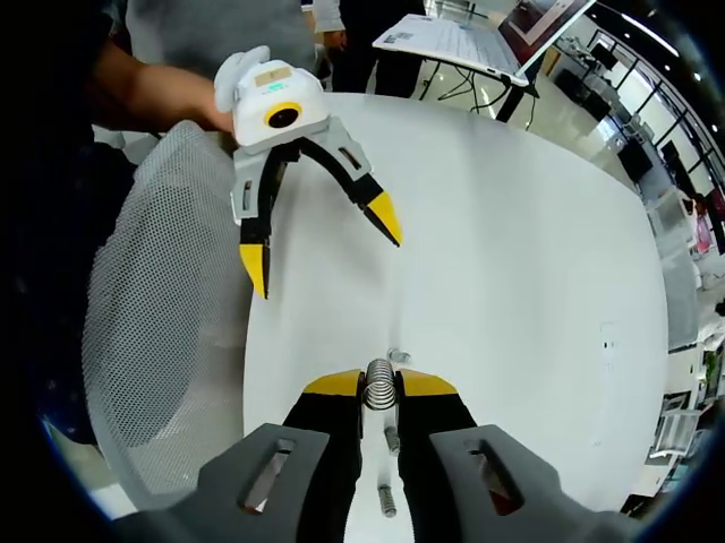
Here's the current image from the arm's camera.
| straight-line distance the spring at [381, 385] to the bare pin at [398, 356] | 4.0 in. |
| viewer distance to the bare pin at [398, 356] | 8.0 in. |
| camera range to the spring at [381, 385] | 4.2 in. |
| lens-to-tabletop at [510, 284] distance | 11.5 in. |
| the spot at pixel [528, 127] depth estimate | 64.9 in. |
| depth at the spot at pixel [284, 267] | 10.9 in. |
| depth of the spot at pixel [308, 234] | 11.5 in. |
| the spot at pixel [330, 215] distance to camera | 12.0 in. |
